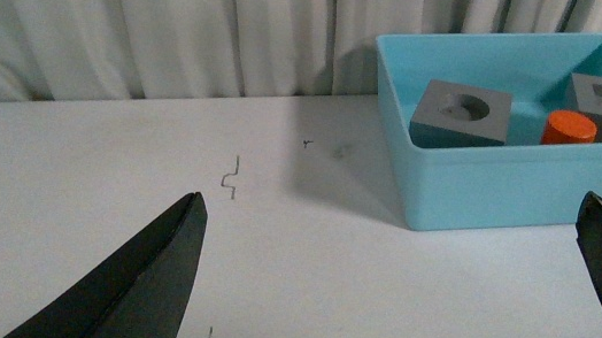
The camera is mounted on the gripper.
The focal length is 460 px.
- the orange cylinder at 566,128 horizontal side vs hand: Right
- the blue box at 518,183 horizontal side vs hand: Right
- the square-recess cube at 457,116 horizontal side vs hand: Right
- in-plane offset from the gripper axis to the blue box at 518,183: 14.6 cm right, 19.1 cm down
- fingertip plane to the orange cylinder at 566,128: 28.0 cm
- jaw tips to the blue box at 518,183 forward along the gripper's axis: 23.1 cm
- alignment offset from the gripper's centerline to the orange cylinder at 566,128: 20.3 cm right, 16.6 cm down
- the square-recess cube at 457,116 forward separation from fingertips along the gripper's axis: 31.8 cm
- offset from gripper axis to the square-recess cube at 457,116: 11.0 cm right, 17.7 cm down
